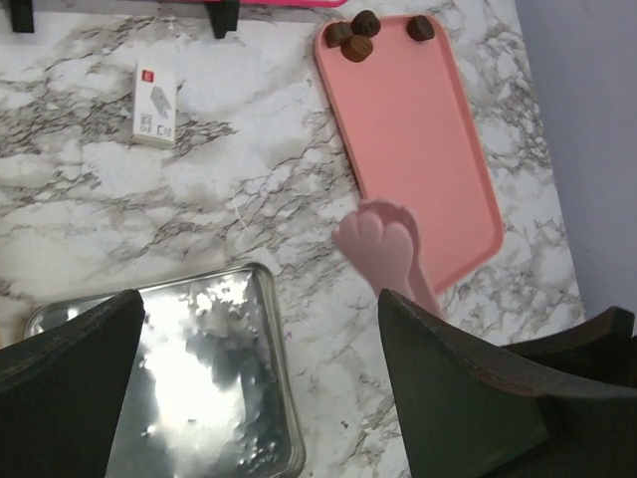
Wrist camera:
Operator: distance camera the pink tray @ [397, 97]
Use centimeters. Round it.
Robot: About 48 cm
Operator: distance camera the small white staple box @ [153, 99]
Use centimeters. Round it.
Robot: About 31 cm
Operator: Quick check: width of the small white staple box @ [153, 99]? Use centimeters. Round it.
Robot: About 3 cm
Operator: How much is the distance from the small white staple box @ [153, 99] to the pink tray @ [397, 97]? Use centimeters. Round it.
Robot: About 29 cm
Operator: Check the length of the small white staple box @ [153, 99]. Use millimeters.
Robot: About 60 mm
